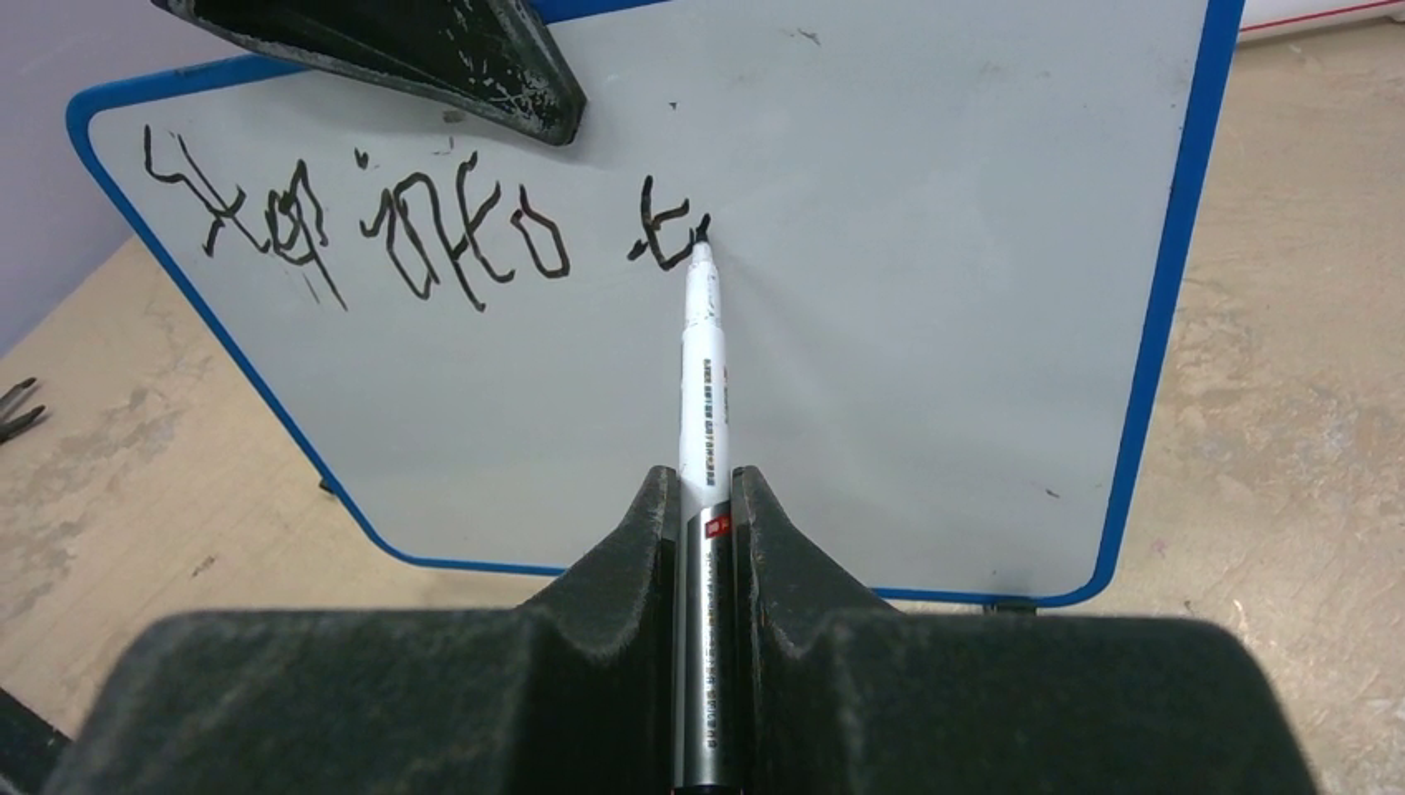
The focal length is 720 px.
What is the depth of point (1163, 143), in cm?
14.8
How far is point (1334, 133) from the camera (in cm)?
35.5
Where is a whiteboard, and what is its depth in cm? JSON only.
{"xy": [946, 348], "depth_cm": 19.1}
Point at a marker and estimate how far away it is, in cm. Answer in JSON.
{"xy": [703, 355], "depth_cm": 15.0}
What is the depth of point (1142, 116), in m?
0.146
